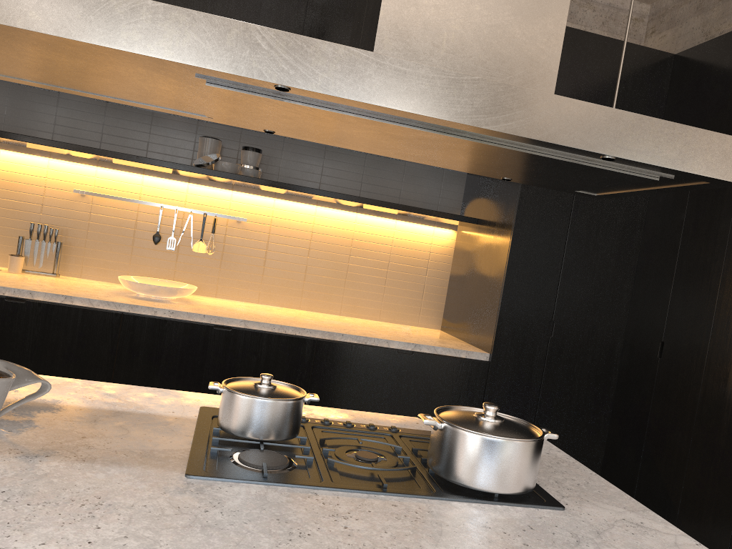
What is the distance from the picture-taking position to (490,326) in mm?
4016

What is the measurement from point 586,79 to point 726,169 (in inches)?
114

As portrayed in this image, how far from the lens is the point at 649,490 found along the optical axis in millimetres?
3656

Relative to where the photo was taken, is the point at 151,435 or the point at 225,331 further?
the point at 225,331

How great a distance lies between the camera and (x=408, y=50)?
121 centimetres

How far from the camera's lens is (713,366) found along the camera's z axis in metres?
3.33

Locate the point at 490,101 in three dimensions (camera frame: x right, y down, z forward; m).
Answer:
(0.23, -0.32, 1.18)

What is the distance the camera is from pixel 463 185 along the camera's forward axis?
16.0 ft

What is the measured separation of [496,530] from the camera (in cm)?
122

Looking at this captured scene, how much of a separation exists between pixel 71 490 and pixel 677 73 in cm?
415

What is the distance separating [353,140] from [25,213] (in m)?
3.61

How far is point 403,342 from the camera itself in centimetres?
384

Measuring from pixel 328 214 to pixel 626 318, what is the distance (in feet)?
7.14

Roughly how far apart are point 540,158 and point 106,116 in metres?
3.80

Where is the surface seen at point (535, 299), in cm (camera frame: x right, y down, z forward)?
(106, 16, 396)

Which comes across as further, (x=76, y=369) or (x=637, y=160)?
(x=76, y=369)

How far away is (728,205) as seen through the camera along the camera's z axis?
3401mm

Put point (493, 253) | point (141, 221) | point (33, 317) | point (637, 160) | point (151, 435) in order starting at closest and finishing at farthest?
point (637, 160)
point (151, 435)
point (33, 317)
point (493, 253)
point (141, 221)

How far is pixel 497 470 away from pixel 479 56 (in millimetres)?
858

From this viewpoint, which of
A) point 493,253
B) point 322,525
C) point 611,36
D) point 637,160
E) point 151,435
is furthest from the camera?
point 611,36

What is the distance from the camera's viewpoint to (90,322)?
136 inches

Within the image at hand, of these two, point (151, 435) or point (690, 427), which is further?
point (690, 427)

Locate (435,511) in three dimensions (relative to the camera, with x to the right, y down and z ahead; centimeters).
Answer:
(14, 47, 127)
